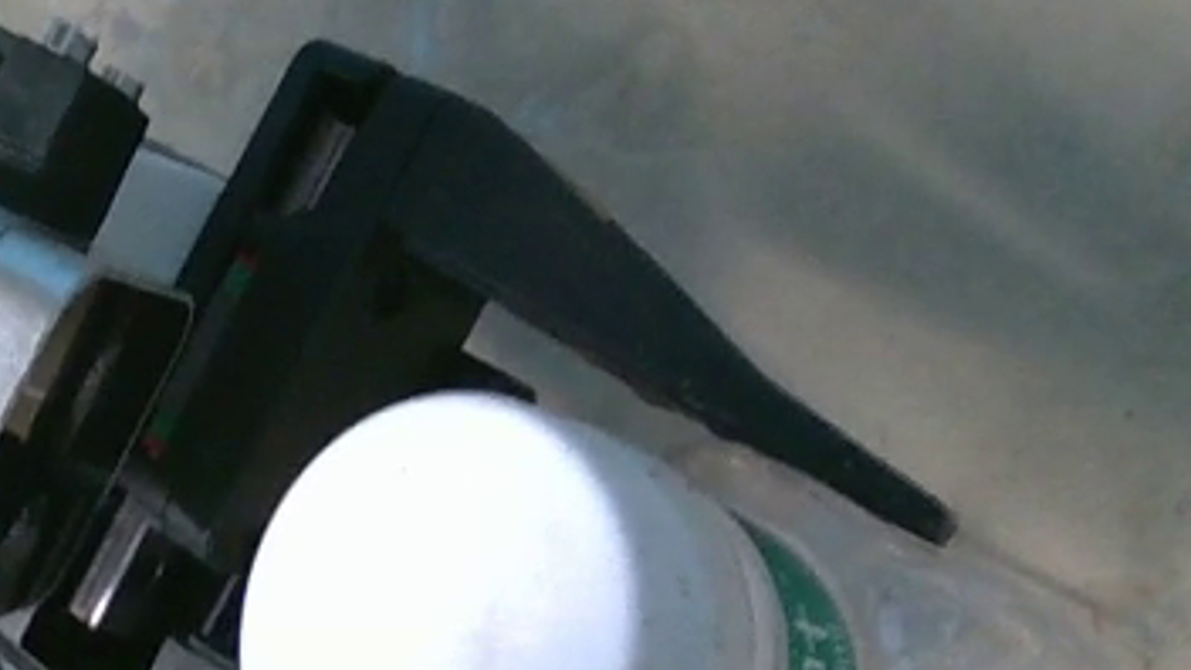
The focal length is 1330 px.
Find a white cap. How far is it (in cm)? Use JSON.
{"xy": [495, 607], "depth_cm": 10.2}
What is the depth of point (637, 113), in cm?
30.7
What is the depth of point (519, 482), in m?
0.105
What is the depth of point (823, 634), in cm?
13.2
